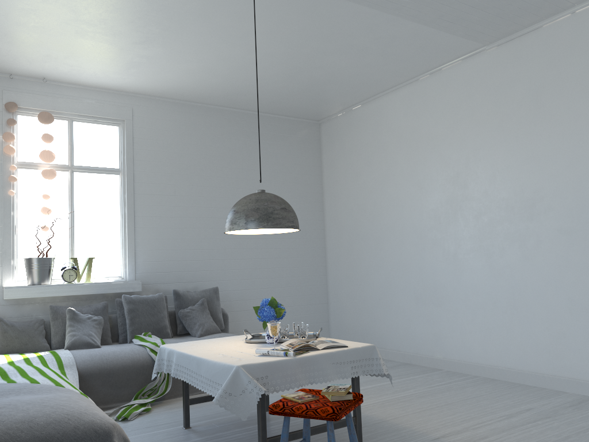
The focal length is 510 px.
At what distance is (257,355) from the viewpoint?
3493 mm

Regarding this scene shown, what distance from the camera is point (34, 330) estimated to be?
545cm

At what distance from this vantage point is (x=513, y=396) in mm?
4817

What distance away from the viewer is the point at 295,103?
7421mm

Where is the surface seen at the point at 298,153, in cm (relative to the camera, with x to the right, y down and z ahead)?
(7, -121, 811)

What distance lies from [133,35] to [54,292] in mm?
2934

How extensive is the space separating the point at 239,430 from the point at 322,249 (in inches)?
172

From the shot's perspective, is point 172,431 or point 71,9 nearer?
point 172,431

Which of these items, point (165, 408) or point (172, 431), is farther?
point (165, 408)

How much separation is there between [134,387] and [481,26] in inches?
199

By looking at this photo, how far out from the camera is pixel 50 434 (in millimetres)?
2744

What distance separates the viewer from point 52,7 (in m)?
4.51

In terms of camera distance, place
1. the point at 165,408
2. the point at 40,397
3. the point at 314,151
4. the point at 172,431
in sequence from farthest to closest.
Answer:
the point at 314,151 → the point at 165,408 → the point at 172,431 → the point at 40,397

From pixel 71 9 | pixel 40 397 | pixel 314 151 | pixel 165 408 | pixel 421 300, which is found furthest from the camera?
pixel 314 151

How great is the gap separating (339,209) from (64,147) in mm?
3959

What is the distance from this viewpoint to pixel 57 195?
619 centimetres

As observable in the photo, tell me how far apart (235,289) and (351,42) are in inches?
146

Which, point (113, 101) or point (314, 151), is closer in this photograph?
point (113, 101)

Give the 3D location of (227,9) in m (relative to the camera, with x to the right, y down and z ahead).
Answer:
(-0.61, -2.02, 4.67)

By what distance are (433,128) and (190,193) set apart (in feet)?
10.9

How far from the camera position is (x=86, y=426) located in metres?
2.85

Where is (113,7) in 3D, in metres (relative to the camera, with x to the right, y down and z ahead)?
(-1.61, -1.99, 4.55)

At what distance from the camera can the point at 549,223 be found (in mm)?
5089
